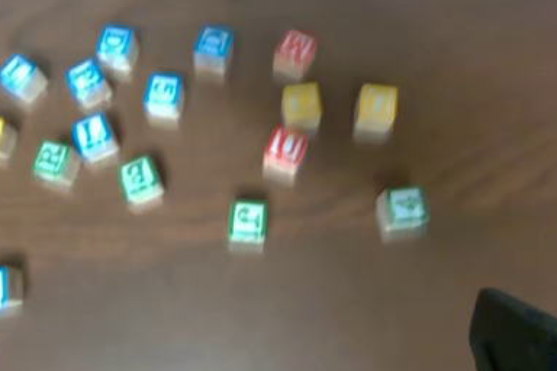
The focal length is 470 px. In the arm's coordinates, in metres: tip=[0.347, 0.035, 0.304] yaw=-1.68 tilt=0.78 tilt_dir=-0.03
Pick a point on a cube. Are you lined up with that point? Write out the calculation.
Cube: pixel (139, 180)
Spot straight below the gripper: (248, 346)
Offset right in the picture: about -0.091 m
Offset up in the picture: about 0.133 m
Picture right, in the arm's axes = (cos(yaw), sin(yaw)) = (cos(-1.68), sin(-1.68)) = (-0.109, -0.994)
Picture up, in the arm's axes = (-sin(yaw), cos(yaw)) = (0.994, -0.109)
Move = offset right * picture right + offset up * picture up = -0.091 * (-0.109, -0.994) + 0.133 * (0.994, -0.109) = (0.142, 0.076) m
New position = tip + move = (0.347, 0.035) + (0.142, 0.076) = (0.489, 0.111) m
Length of the move = sqrt(0.142^2 + 0.076^2) = 0.161 m
Lined up (within 0.02 m)? 0.161 >= 0.02, so no
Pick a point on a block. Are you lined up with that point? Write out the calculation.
Block: pixel (23, 80)
Spot straight below the gripper: (248, 346)
Offset right in the picture: about -0.209 m
Offset up in the picture: about 0.235 m
Picture right, in the arm's axes = (cos(yaw), sin(yaw)) = (cos(-1.68), sin(-1.68)) = (-0.109, -0.994)
Picture up, in the arm's axes = (-sin(yaw), cos(yaw)) = (0.994, -0.109)
Move = offset right * picture right + offset up * picture up = -0.209 * (-0.109, -0.994) + 0.235 * (0.994, -0.109) = (0.256, 0.182) m
New position = tip + move = (0.347, 0.035) + (0.256, 0.182) = (0.603, 0.217) m
Length of the move = sqrt(0.256^2 + 0.182^2) = 0.314 m
Lined up (within 0.02 m)? 0.314 >= 0.02, so no
